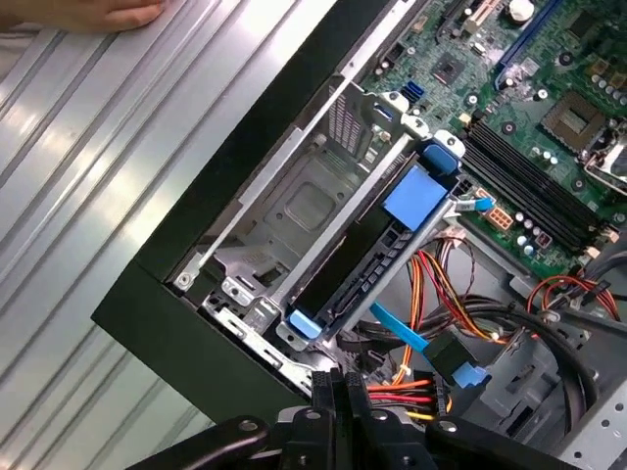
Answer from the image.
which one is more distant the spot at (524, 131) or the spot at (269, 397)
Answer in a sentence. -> The spot at (524, 131) sits farther back.
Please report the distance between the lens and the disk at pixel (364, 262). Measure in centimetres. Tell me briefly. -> 19.7 cm or so.
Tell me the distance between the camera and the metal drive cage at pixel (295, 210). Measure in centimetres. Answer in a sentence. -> I'd estimate 34.8 cm.
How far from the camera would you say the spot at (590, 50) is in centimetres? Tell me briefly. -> About 32.2 cm from the camera.
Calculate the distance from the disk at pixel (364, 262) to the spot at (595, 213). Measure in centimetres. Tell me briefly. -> ~24.2 cm
